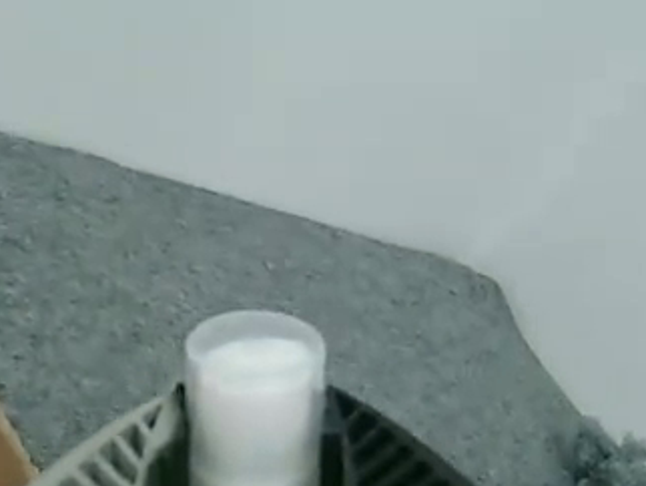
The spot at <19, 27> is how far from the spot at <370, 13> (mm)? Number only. 230
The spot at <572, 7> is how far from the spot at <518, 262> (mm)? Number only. 255
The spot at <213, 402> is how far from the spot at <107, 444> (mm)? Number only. 16
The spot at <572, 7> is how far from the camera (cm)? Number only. 69.3
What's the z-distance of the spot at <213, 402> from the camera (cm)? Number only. 12.3
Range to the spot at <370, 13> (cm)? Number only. 62.4
